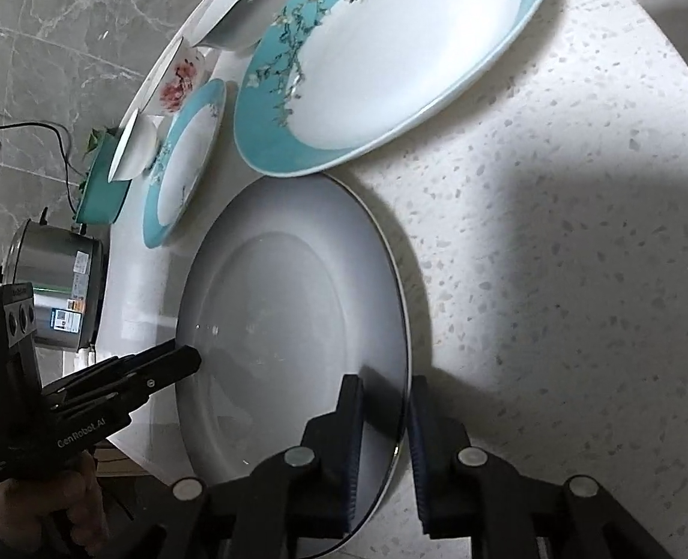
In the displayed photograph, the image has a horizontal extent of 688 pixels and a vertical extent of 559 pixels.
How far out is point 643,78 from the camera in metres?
0.090

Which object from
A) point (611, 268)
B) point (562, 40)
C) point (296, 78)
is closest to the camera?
point (611, 268)

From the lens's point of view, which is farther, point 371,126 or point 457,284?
point 371,126

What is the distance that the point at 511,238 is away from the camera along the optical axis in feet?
0.381

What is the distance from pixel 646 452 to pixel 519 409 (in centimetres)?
4.5

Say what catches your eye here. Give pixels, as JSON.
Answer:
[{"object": "steel rice cooker", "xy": [59, 292]}]

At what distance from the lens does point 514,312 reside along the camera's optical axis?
0.110 meters

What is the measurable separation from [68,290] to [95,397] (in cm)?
48.3

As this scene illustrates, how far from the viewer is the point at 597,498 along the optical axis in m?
0.053

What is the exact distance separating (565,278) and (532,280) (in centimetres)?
1.1

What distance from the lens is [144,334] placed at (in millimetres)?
355

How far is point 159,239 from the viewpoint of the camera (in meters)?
0.314

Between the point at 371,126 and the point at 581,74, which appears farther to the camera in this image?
the point at 371,126

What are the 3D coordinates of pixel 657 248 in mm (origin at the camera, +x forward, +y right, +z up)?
(81, 93, 11)

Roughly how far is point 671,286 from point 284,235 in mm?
168

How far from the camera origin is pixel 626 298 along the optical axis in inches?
3.36

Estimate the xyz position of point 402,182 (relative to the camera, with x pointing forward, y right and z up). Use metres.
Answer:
(0.155, 0.025, 0.042)

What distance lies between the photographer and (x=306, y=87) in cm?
20.9
